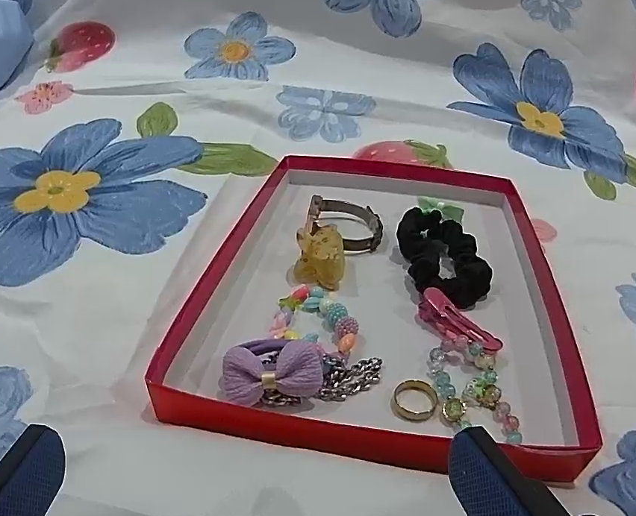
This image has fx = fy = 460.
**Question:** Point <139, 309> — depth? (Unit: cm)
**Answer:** 26.6 cm.

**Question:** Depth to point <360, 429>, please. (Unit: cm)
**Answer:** 17.4 cm.

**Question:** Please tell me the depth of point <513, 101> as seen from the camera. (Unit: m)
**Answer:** 0.590 m.

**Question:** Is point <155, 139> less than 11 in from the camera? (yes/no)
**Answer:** No.

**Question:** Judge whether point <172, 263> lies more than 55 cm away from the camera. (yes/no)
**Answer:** No.

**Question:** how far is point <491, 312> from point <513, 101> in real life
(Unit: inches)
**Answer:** 17.1 in.

